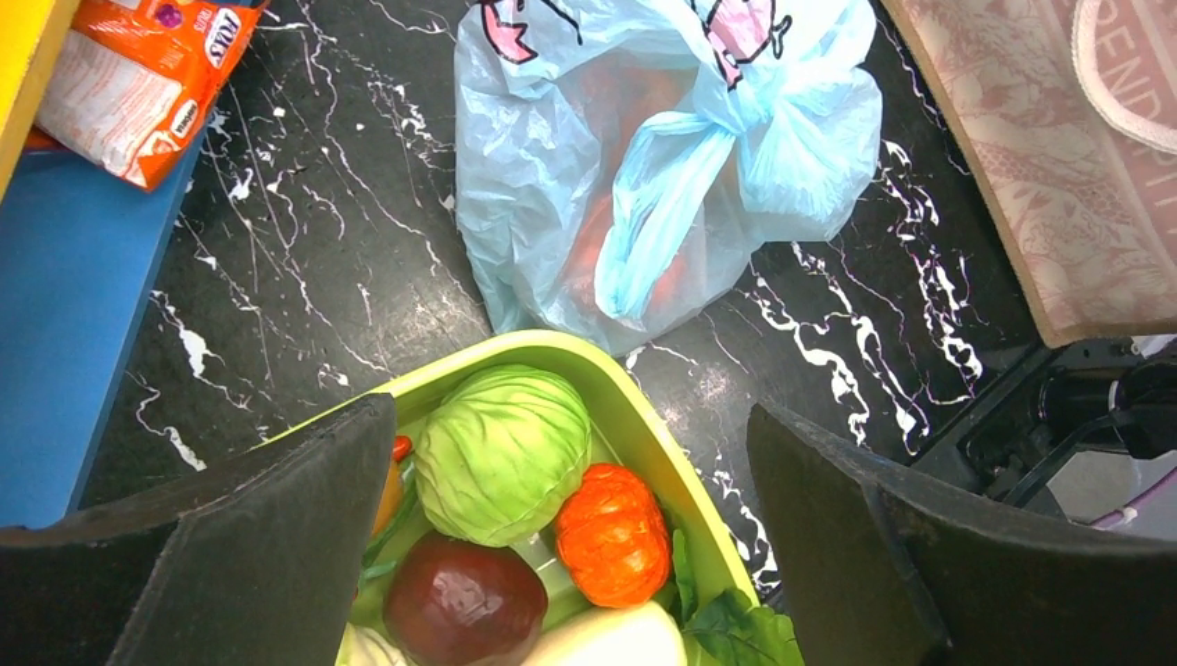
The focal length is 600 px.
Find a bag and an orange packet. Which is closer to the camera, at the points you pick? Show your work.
Bag: pixel (668, 118), depth ≈ 26.4 cm
Orange packet: pixel (153, 52), depth ≈ 29.9 cm
Depths: 26.4 < 29.9
Answer: bag
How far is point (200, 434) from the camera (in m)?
0.344
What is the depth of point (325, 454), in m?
0.110
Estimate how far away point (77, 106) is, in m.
0.286
